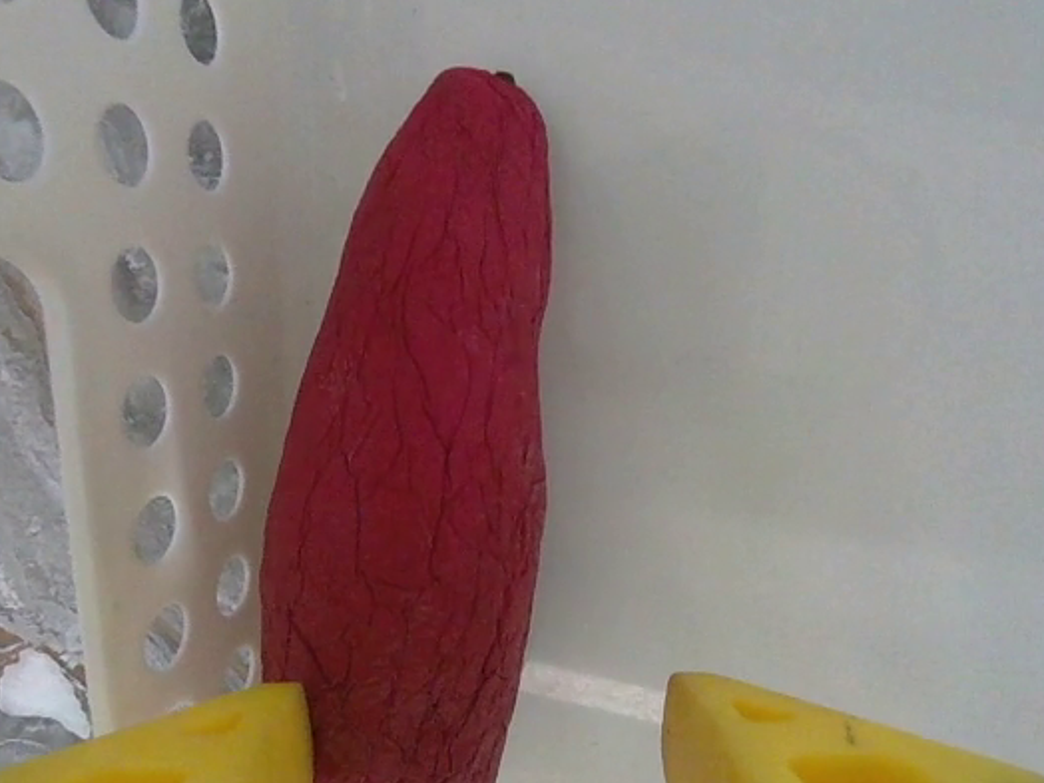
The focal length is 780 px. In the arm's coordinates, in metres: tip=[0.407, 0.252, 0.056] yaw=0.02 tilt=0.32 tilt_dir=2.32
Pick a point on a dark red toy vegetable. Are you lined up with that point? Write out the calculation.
Dark red toy vegetable: pixel (407, 509)
Going straight down, the gripper lands at: (487, 715)
Offset right in the picture ≈ -0.007 m
Offset up in the picture ≈ 0.026 m
Picture right, in the arm's axes = (cos(yaw), sin(yaw)) = (cos(0.02), sin(0.02)) = (1.000, 0.020)
Picture up, in the arm's axes = (-sin(yaw), cos(yaw)) = (-0.020, 1.000)
Move = offset right × picture right + offset up × picture up = -0.007 × (1.000, 0.020) + 0.026 × (-0.020, 1.000) = (-0.008, 0.026) m
Target = tip + move = (0.407, 0.252) + (-0.008, 0.026) = (0.399, 0.278) m
Length of the move = √((-0.008)² + 0.026²) = 0.027 m
Lined up (within 0.02 m)? 0.027 ≥ 0.02, so no
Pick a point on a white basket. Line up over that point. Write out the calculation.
White basket: pixel (827, 361)
Going straight down, the gripper lands at: (487, 715)
Offset right in the picture ≈ 0.043 m
Offset up in the picture ≈ 0.038 m
Picture right, in the arm's axes = (cos(yaw), sin(yaw)) = (cos(0.02), sin(0.02)) = (1.000, 0.020)
Picture up, in the arm's axes = (-sin(yaw), cos(yaw)) = (-0.020, 1.000)
Move = offset right × picture right + offset up × picture up = 0.043 × (1.000, 0.020) + 0.038 × (-0.020, 1.000) = (0.042, 0.039) m
Target = tip + move = (0.407, 0.252) + (0.042, 0.039) = (0.449, 0.291) m
Length of the move = √(0.042² + 0.039²) = 0.057 m
Lined up before moving (within 0.02 m)? 0.057 ≥ 0.02, so no
